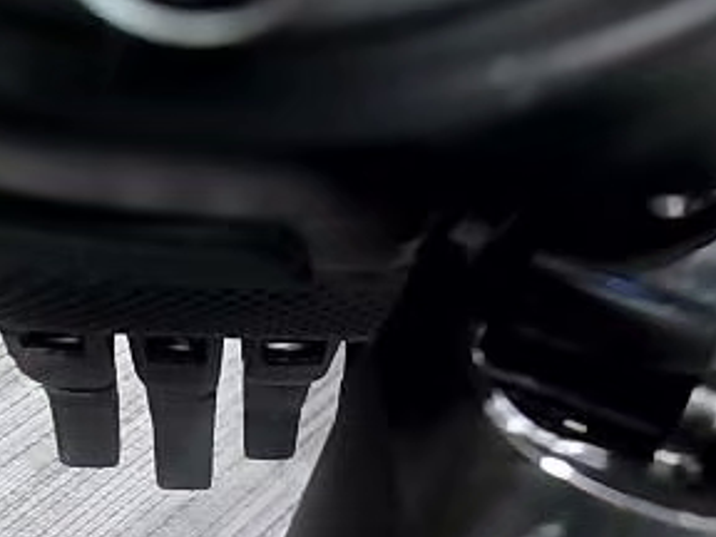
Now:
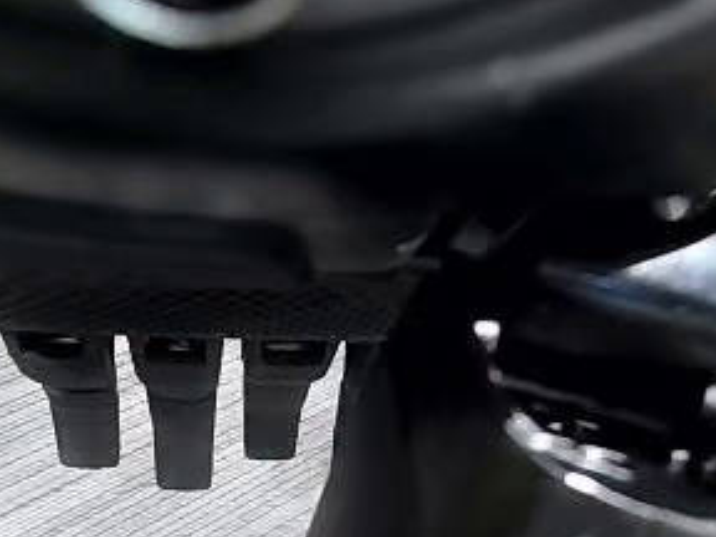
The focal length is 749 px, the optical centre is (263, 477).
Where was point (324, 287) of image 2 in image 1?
on the gripper
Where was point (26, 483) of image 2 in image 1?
out of view
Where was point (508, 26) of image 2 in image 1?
on the gripper
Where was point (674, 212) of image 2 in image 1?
on the gripper
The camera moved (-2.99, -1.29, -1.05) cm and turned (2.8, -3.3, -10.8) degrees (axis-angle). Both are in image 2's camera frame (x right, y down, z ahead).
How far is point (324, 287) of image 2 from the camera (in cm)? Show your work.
In image 1: it moves with the camera, so can't triangulate
Estimated depth ~ 7.7 cm
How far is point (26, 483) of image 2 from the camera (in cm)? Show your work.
In image 1: out of view, so can't triangulate
Estimated depth ~ 59.6 cm
